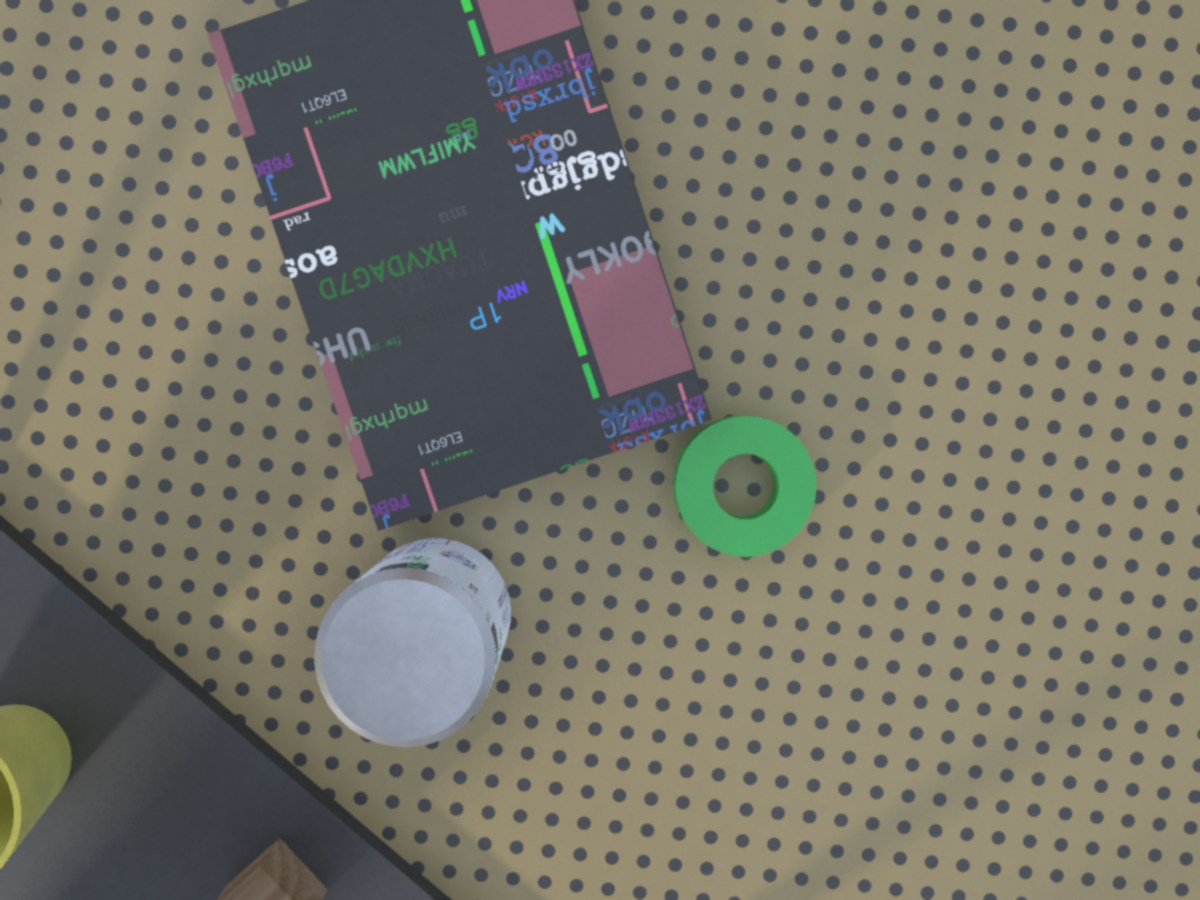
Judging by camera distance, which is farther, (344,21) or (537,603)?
(537,603)

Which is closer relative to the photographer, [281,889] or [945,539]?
[281,889]

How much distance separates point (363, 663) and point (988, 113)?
1.299ft

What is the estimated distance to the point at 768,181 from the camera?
22.89 inches

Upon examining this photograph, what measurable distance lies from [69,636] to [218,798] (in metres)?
0.107

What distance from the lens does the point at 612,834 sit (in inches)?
23.43

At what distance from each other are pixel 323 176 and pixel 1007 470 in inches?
14.22

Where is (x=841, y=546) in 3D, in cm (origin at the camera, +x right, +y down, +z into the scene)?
(12.1, 4.8, 59.0)

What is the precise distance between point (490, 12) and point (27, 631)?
36.9cm

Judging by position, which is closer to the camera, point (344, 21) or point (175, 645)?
point (344, 21)

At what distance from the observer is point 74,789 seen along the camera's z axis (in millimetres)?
576

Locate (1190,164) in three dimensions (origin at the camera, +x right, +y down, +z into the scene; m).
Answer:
(0.292, -0.141, 0.584)

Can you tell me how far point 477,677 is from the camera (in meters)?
0.480

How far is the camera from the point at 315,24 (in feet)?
1.779

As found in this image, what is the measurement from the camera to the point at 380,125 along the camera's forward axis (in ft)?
1.787

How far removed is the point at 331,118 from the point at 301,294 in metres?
0.082

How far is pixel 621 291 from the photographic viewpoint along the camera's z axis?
550 millimetres

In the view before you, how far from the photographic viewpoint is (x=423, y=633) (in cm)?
47.8

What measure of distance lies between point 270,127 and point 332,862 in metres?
0.354

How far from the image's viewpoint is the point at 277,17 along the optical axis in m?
0.542

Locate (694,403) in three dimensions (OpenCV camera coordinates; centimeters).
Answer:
(4.4, -2.2, 55.3)
